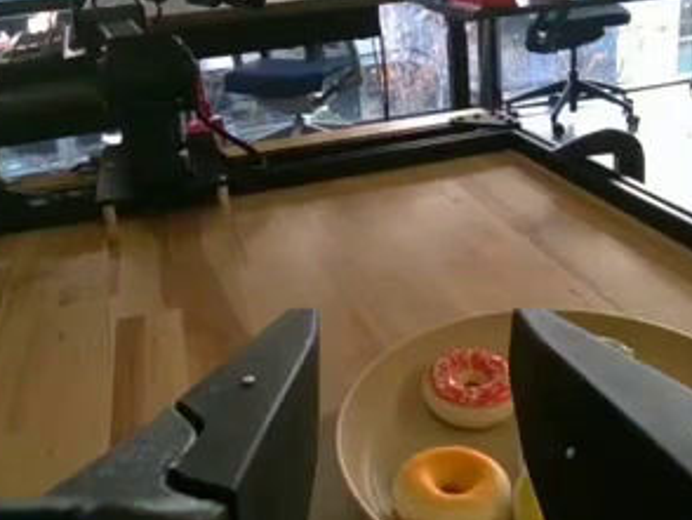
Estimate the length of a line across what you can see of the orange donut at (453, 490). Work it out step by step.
Physical size ≈ 4.6 cm
Edge pixels: (391, 497), (509, 497)
Size in the image = 509 − 391 = 118 px
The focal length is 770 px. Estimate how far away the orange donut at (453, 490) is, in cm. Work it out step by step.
Depth = focal length × physical size / size in the image = 770 × 4.6 / 118 = 30.0 cm
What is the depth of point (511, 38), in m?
3.552
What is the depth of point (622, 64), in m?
3.744
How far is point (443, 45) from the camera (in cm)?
331.7
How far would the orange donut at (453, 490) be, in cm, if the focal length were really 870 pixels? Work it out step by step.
Depth = focal length × physical size / size in the image = 870 × 4.6 / 118 = 33.9 cm
